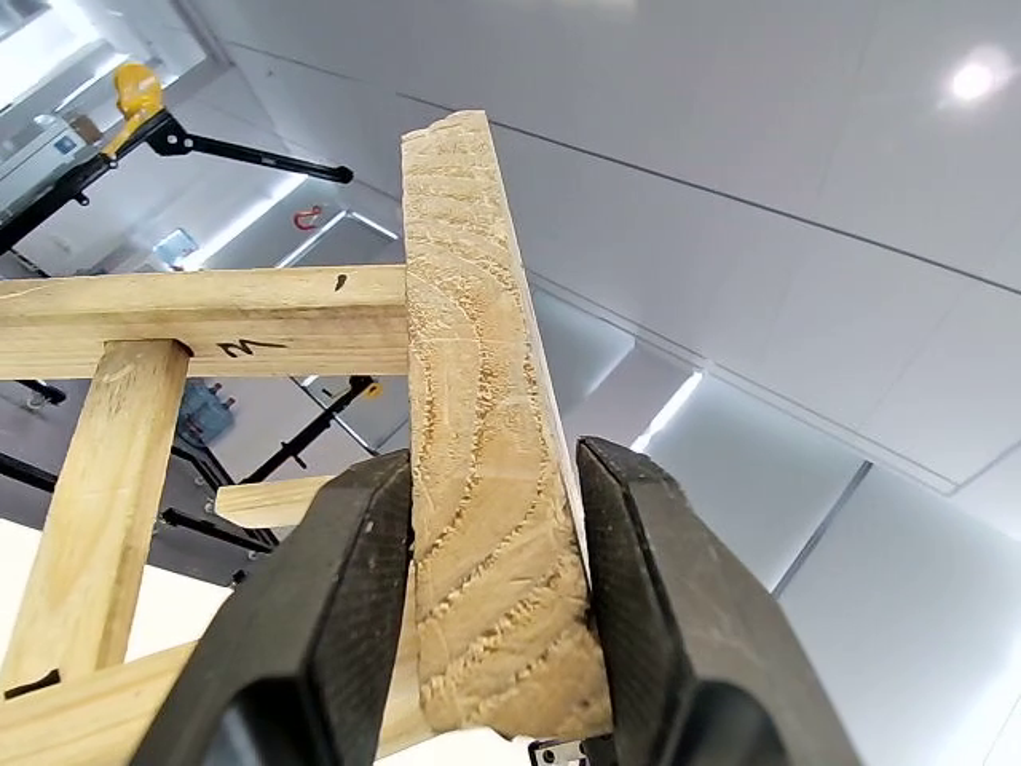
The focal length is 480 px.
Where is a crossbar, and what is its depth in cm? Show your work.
Position in the image: (96, 497)
Edge pixels: (48, 509), (151, 540)
Size in pixels = √((151 - 48)² + (540 - 509)²) = 108 px
Physical size ≈ 3.1 cm
Depth = focal length × physical size / size in pixels = 480 × 3.1 / 108 = 13.8 cm
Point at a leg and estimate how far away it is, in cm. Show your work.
Position in the image: (193, 319)
Edge pixels: (203, 272), (204, 376)
Size in pixels = √((204 - 203)² + (376 - 272)²) = 104 px
Physical size ≈ 3.6 cm
Depth = focal length × physical size / size in pixels = 480 × 3.6 / 104 = 16.6 cm
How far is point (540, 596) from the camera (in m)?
0.074
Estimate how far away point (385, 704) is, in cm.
7.0
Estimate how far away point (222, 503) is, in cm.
21.0
